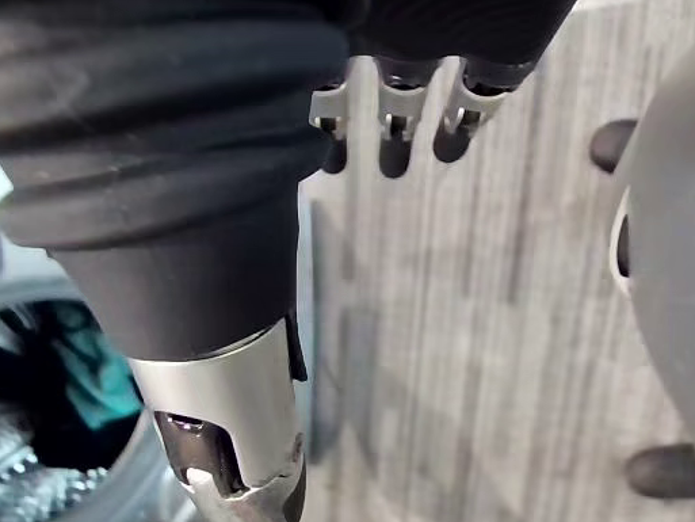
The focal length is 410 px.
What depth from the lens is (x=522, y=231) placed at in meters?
0.551

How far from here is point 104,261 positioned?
0.180ft

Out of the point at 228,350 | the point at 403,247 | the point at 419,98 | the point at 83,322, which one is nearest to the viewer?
the point at 228,350

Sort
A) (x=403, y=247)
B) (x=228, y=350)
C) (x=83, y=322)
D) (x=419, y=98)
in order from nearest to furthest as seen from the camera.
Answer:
(x=228, y=350) → (x=419, y=98) → (x=83, y=322) → (x=403, y=247)

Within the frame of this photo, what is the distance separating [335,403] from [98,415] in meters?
0.386

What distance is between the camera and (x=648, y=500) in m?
0.486

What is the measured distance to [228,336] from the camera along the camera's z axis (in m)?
0.065

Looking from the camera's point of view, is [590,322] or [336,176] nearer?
[590,322]

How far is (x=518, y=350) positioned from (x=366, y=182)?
0.345 m

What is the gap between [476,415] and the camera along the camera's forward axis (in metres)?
0.598

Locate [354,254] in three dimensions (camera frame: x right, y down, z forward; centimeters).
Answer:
(1.2, -1.2, 69.9)

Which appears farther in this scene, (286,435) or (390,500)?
(390,500)

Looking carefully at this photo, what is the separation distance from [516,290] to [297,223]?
0.546 meters

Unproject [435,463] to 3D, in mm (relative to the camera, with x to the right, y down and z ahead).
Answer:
(140, 321, 639)

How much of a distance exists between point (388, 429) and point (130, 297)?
69.1 centimetres

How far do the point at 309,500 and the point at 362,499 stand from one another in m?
0.127

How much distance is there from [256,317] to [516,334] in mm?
561

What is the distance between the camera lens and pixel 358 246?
0.693 metres

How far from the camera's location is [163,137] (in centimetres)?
4.8

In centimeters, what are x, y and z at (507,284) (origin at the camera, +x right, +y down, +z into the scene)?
(22.1, 3.2, 56.4)

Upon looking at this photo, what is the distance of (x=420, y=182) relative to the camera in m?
0.626

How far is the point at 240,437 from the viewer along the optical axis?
0.076 metres

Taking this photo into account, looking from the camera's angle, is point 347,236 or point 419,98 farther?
point 347,236
